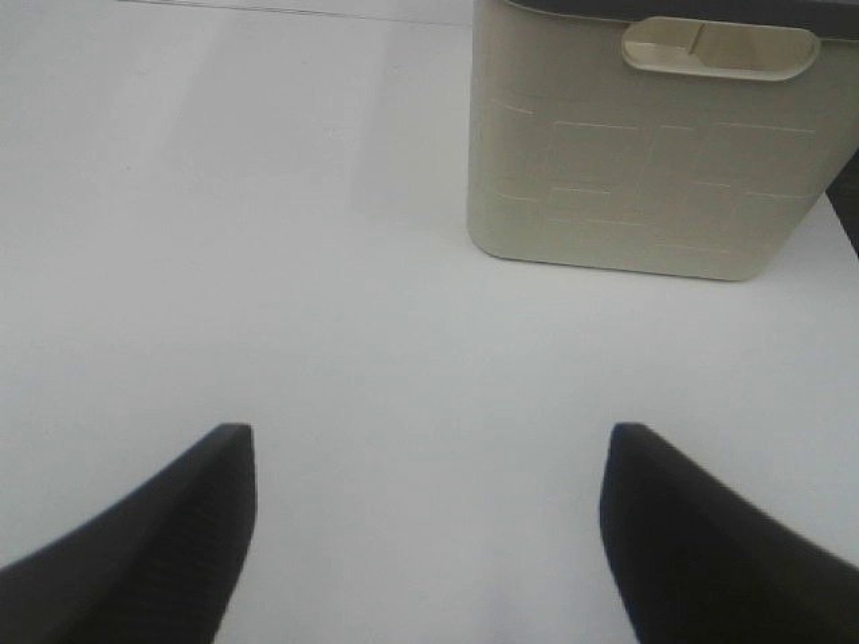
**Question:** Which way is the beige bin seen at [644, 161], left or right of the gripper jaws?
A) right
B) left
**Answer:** A

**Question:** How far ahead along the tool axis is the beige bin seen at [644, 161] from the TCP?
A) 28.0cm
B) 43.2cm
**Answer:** A

